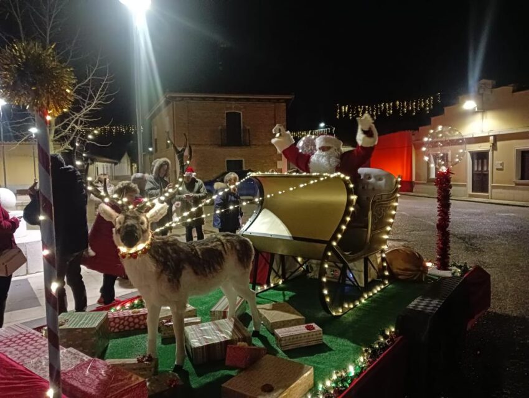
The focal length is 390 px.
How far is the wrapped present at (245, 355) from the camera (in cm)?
328.1
